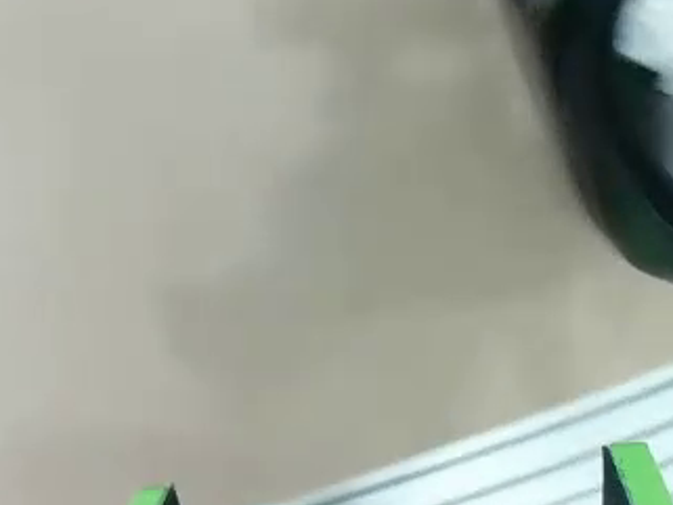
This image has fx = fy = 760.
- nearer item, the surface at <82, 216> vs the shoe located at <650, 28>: shoe located at <650, 28>
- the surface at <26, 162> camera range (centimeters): 28.4
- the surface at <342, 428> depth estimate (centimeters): 31.4
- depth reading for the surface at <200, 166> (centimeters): 28.6
